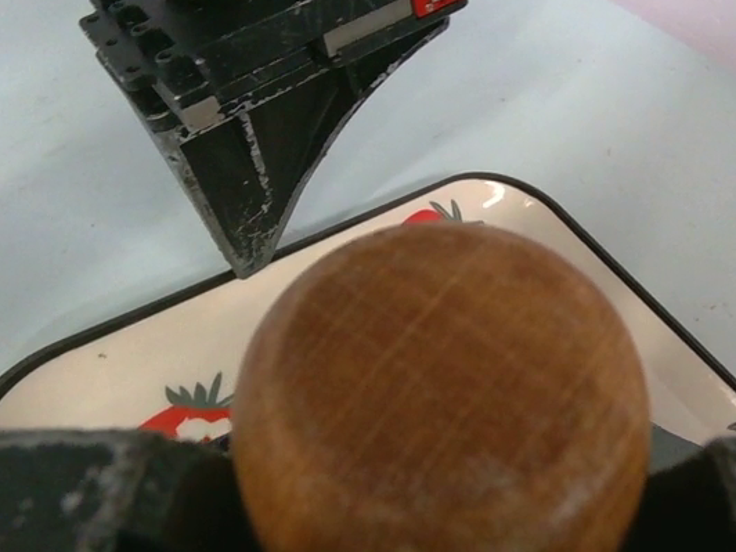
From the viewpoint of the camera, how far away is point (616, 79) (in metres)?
0.424

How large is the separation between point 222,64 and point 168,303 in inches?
4.63

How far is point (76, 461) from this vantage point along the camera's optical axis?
4.3 centimetres

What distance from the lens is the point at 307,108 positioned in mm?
203

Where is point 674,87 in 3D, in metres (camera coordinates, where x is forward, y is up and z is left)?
(0.433, 0.148, -0.240)

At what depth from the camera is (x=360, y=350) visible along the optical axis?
0.064 meters

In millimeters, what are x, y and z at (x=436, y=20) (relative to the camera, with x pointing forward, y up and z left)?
(184, 80, -22)

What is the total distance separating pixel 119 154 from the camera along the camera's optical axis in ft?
0.955

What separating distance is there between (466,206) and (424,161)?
4.2 cm

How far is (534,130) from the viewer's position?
36.4 cm

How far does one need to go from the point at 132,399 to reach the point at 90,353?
24mm

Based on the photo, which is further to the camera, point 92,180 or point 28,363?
point 92,180

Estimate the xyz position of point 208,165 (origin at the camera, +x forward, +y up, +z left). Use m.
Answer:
(0.192, 0.034, 0.048)

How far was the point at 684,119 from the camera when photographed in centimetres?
40.9

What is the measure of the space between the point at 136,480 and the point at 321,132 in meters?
0.181

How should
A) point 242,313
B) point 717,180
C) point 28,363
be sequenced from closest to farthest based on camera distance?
point 28,363
point 242,313
point 717,180

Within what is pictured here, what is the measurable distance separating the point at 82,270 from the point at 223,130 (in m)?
0.102

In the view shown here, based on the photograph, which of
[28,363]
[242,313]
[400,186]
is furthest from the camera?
[400,186]

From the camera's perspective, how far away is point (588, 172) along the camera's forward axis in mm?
350

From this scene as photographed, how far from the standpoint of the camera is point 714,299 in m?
0.304

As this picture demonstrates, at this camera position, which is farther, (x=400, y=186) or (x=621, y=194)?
(x=621, y=194)

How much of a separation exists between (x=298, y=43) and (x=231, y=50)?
0.059 ft

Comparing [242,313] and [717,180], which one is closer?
[242,313]
